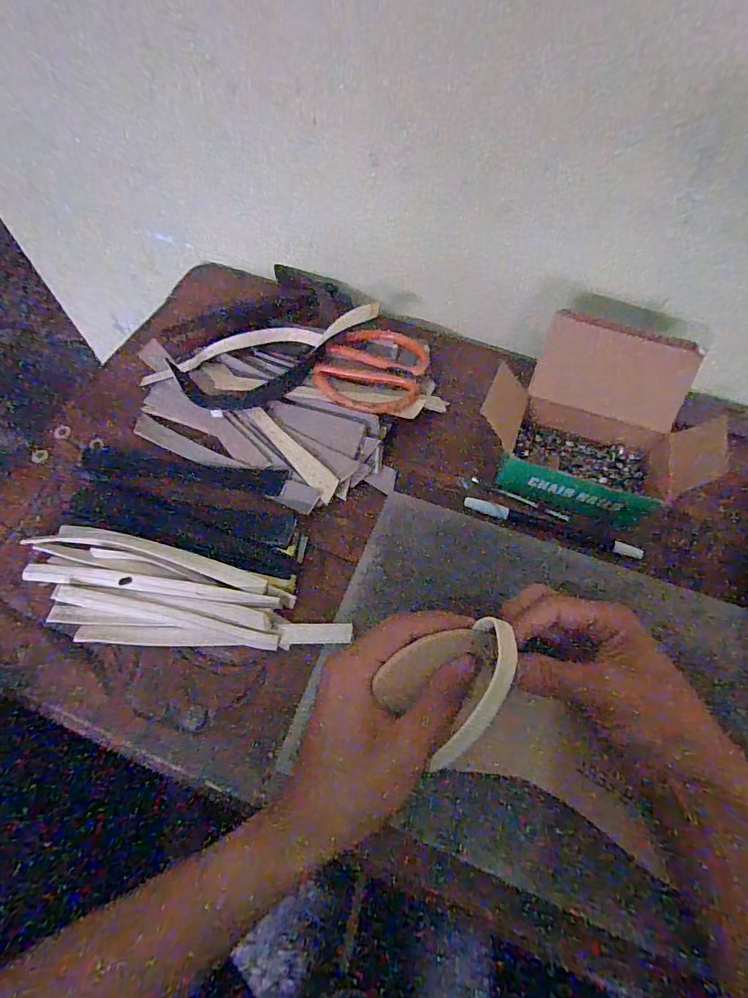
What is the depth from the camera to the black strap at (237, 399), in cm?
40.4
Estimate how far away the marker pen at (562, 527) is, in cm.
37.8
